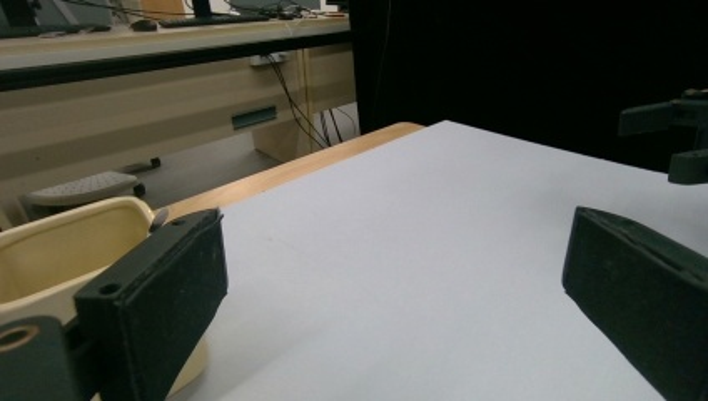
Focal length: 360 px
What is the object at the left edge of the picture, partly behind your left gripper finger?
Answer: It is a cream-coloured, open-topped plastic container.
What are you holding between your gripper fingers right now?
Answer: I'm not holding anything; the space between my fingers is empty.
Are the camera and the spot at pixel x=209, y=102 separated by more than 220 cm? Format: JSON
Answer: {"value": false}
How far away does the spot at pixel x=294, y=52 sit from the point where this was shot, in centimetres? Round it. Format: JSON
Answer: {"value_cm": 161}
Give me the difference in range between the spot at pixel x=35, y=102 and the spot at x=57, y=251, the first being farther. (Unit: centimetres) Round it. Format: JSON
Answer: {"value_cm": 86}
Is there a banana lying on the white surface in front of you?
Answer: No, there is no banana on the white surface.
